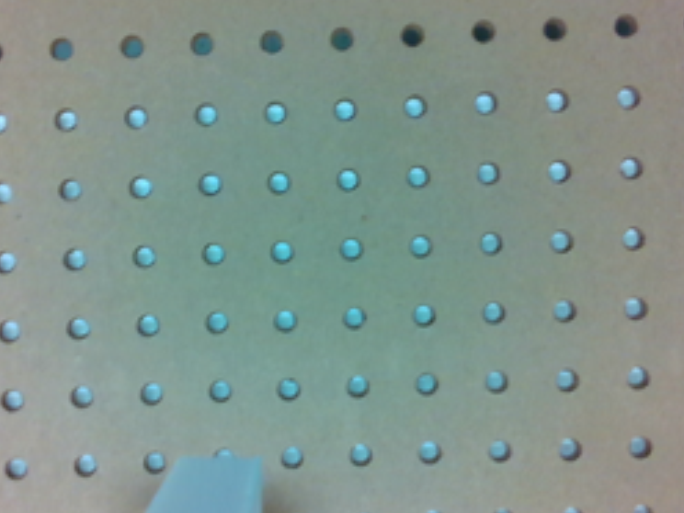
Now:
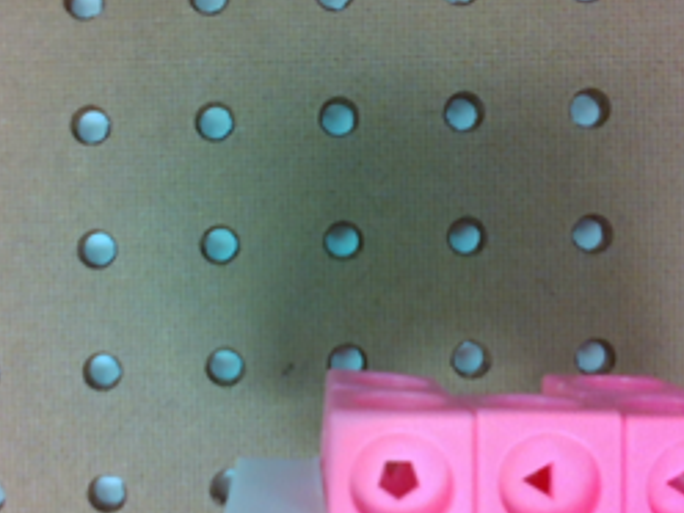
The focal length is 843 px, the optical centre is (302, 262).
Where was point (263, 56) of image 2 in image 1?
[111, 430]
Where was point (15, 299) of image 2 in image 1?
out of view
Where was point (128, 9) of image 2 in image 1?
[35, 406]
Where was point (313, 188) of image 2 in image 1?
[139, 503]
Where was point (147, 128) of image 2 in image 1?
[47, 470]
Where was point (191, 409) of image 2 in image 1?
out of view
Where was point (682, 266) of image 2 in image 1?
out of view
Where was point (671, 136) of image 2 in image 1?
[336, 473]
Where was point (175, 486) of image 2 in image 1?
out of view
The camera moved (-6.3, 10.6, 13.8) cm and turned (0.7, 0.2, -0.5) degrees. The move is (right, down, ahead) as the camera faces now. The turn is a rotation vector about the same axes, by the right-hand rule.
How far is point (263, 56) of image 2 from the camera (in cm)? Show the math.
Match in image 1: (111, 430)
Lens distortion: small
With the camera's turn undone = (111, 430) rotated by (-0.7, -0.2, 0.5) degrees = (106, 439)
Parallax in y = 439 - 56 = 383 px
Pixels from centre = 439 - 262 = 177 px
Depth = (focal length × move down - pixels from centre × move ahead) / parallax = (843 × 10.6 - 177 × 13.8) / 383 = (8935.8 - 2442.6) / 383 = 6493.2 / 383 = 17.0 cm
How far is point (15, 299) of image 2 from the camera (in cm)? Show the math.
Match in image 1: out of view, so can't triangulate
Depth ≈ 17.4 cm
